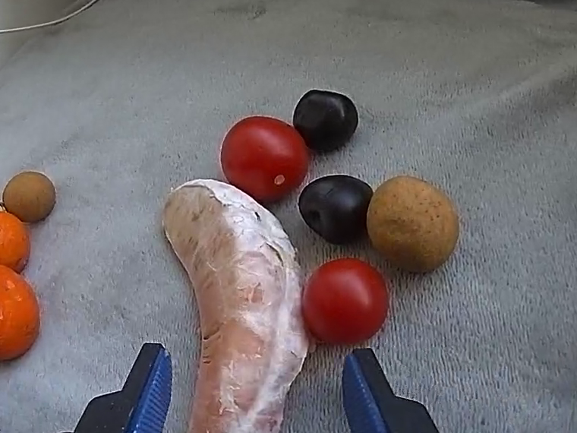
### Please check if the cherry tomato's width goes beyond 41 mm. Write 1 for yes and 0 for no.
0

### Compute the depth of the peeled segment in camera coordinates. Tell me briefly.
Estimated at 126 mm.

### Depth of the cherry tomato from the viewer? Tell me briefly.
That's 126 mm.

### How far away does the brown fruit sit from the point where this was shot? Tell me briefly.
The brown fruit sits about 126 mm away.

